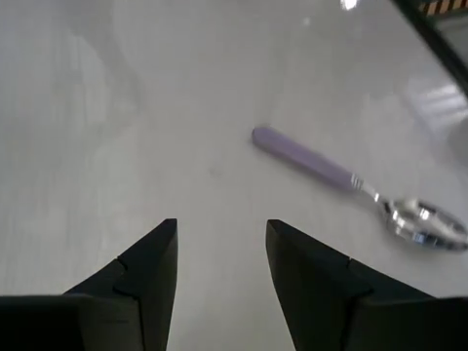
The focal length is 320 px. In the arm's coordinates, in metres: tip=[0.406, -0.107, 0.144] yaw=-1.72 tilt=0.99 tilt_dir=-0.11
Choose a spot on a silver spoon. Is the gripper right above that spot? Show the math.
Silver spoon: at (361, 185)
Where the gripper would land: (220, 320)
Error right in the image ≈ 0.115 m
Error up in the image ≈ 0.094 m
Image right, in the arm's axes = (cos(yaw), sin(yaw)) = (cos(-1.72), sin(-1.72)) = (-0.149, -0.989)
Image up, in the arm's axes = (-sin(yaw), cos(yaw)) = (0.989, -0.149)
Move = error right · image right + error up · image up = 0.115 · (-0.149, -0.989) + 0.094 · (0.989, -0.149) = (0.076, -0.128) m
Target = tip + move = (0.406, -0.107) + (0.076, -0.128) = (0.482, -0.235) m
Length of the move = √(0.076² + (-0.128)²) = 0.149 m
Lined up (within 0.02 m)? 0.149 ≥ 0.02, so no
